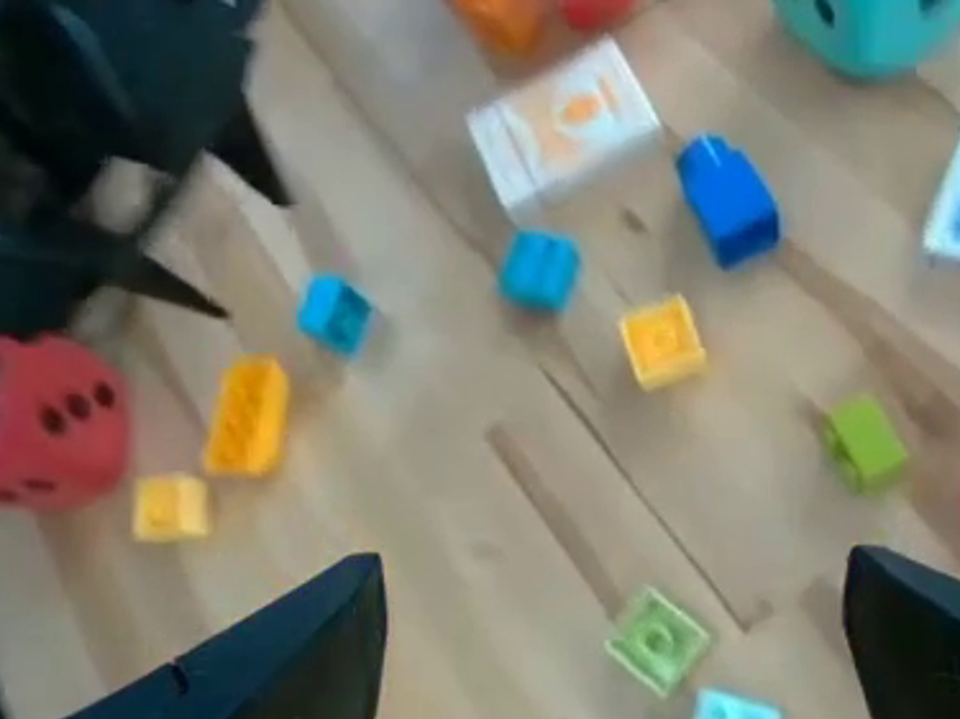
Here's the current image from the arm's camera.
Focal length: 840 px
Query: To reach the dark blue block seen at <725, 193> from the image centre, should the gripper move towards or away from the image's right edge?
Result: Towards.
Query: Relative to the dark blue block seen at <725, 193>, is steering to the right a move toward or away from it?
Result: Toward.
